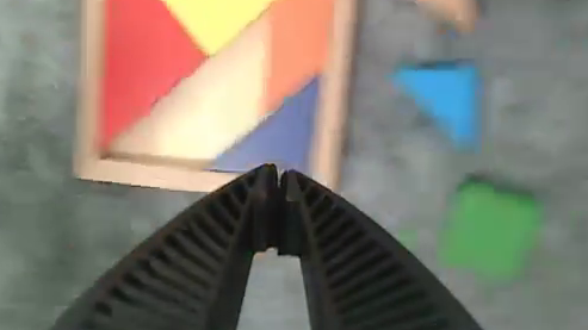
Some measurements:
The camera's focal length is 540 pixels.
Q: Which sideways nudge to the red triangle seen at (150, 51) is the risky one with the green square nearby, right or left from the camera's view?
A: right
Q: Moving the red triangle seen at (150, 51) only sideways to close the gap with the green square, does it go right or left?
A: right
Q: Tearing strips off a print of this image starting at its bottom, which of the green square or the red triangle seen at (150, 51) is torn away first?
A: the green square
